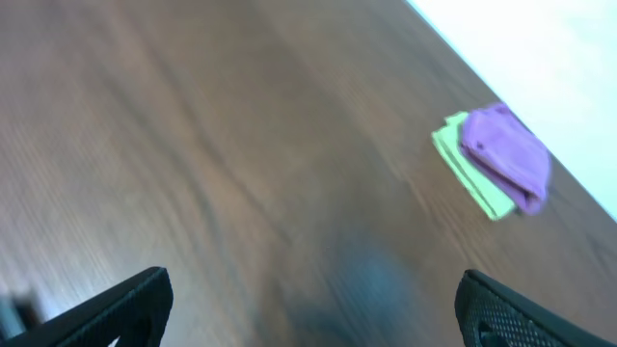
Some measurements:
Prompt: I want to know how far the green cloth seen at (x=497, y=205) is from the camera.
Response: 43.7 cm

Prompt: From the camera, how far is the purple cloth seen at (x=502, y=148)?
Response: 41.8 cm

